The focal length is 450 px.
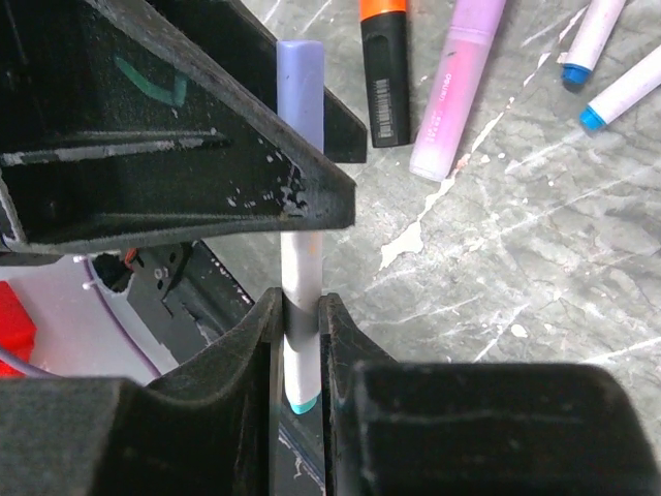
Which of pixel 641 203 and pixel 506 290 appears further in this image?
pixel 506 290

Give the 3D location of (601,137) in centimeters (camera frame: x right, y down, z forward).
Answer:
(13.0, -5.3, 21.4)

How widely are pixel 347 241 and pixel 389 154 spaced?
6.4 cm

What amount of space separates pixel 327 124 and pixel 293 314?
0.067 m

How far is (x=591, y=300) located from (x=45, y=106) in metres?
0.242

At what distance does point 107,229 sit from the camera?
113 mm

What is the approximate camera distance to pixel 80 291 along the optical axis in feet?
1.684

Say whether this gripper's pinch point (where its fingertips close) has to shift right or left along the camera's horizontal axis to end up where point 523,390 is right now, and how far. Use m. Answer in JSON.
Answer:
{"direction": "right", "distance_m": 0.023}

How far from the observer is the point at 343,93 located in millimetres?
288

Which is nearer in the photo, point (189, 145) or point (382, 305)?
point (189, 145)

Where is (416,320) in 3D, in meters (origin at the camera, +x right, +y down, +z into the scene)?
(0.054, 0.046, 0.283)

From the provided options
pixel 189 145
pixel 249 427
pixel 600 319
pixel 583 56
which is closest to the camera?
pixel 249 427

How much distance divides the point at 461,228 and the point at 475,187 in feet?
0.082

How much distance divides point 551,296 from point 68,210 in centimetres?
22.5

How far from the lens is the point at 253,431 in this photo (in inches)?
2.93

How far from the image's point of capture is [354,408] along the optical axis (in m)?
0.039

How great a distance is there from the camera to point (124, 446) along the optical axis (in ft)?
0.115

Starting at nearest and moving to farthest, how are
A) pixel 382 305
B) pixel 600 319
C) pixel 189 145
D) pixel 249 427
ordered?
pixel 249 427
pixel 189 145
pixel 600 319
pixel 382 305

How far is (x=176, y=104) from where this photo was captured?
10.2cm

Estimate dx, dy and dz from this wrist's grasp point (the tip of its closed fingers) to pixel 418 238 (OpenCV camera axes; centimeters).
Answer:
(6.2, -2.4, 12.5)

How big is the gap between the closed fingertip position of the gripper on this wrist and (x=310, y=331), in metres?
0.012

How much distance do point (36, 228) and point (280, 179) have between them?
61mm

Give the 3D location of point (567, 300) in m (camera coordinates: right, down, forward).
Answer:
(0.123, 0.027, 0.233)

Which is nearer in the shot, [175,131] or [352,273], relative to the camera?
[175,131]

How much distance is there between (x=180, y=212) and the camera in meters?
0.116

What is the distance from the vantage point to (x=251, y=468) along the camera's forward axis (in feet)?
0.240

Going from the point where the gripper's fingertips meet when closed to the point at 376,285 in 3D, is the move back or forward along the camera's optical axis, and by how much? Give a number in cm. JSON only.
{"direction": "forward", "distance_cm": 14.7}
